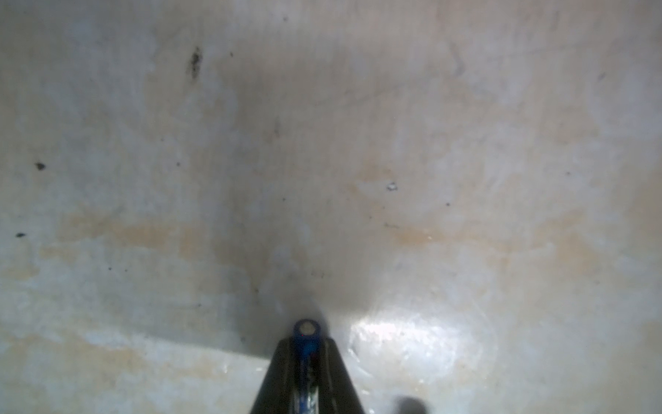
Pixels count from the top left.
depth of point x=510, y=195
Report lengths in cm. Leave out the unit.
8.7
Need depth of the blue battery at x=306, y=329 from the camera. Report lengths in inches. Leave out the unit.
3.6
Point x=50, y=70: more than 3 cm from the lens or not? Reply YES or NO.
YES
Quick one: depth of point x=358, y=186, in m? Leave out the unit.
0.083
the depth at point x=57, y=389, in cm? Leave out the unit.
9.3
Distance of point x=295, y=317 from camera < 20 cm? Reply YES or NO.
YES
